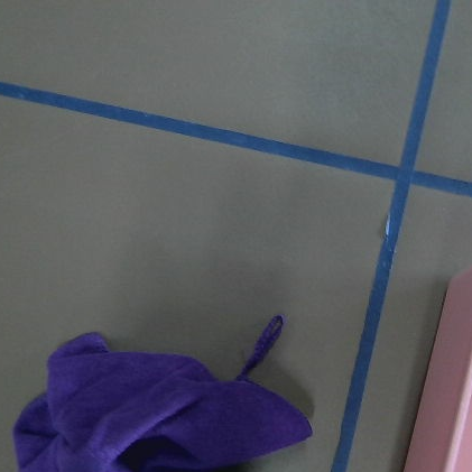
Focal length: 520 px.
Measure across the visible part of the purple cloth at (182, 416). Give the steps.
Real span ~ 18.0 cm
Endpoints: (18, 460), (274, 393)
Span in pixels = sqrt((274 - 18)**2 + (460 - 393)**2) = 265 px
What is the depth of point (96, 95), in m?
0.38
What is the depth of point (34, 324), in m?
0.37
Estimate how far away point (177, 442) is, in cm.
29.2
